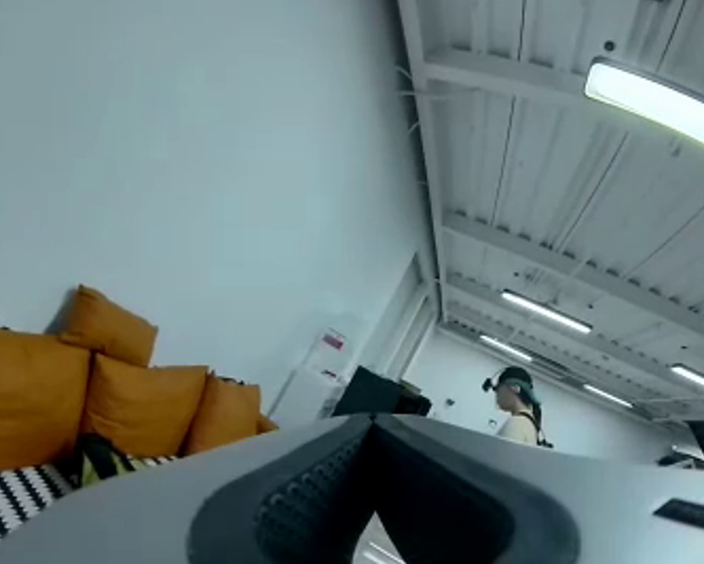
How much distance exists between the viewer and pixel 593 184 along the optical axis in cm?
169.4

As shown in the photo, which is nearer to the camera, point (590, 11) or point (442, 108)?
point (590, 11)

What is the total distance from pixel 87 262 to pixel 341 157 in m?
1.23

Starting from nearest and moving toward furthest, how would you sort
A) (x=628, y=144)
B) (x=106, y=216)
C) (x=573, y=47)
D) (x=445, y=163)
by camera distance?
(x=106, y=216) < (x=573, y=47) < (x=628, y=144) < (x=445, y=163)

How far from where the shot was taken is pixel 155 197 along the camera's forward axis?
863 mm

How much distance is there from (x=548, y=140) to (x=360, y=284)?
159.7 centimetres

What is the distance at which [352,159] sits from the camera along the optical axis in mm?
1666

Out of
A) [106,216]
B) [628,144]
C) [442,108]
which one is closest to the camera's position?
[106,216]

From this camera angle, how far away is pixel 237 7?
2.529 feet

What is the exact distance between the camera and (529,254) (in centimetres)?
263.3

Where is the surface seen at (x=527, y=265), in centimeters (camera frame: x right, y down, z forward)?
(178.1, -15.7, 296.8)

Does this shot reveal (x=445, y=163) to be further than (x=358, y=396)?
Yes

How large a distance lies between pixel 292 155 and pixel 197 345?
878 mm

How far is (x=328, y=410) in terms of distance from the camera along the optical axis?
193.9 centimetres

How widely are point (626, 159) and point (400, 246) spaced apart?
185.4cm

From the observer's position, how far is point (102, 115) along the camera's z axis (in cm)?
62.8

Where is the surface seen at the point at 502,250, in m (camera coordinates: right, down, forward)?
(1.385, -0.284, 2.748)

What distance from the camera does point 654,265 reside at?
6.213 ft

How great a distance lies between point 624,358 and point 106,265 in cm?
477.5

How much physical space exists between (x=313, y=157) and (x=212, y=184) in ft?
1.77

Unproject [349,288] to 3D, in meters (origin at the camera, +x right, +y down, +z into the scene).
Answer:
(-0.016, 0.045, 2.225)

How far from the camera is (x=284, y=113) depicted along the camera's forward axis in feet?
3.75

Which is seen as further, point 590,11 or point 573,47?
point 573,47
